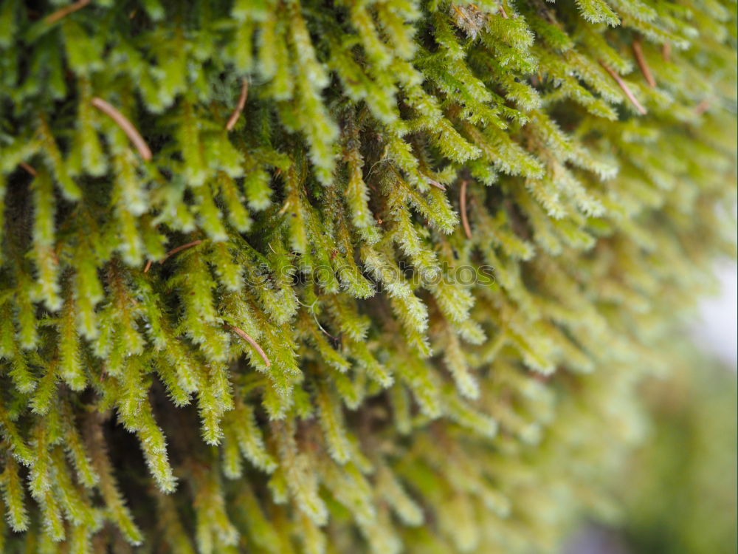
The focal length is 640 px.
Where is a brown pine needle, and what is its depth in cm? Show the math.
Position in the image: (124, 127)
Edges: (96, 96), (150, 158)
Apparent span = √((150 - 96)² + (158 - 96)²) = 82 px
Actual span ≈ 1.4 cm
Distance from the camera = focal length × actual span / apparent span = 640 × 1.4 / 82 = 10.9 cm
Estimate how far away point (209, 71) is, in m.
0.112
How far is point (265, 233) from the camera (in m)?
0.127
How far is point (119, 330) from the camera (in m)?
0.119
